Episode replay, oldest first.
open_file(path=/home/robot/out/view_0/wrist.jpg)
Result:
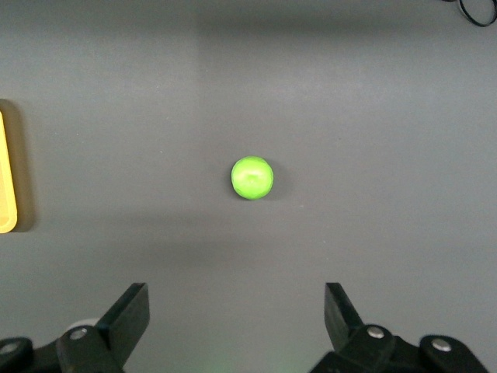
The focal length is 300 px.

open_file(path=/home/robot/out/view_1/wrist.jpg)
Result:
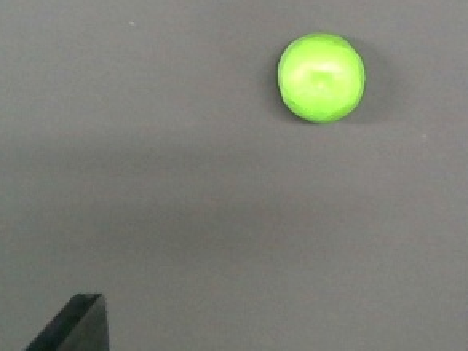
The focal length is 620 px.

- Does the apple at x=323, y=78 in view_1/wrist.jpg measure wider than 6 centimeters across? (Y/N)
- Y
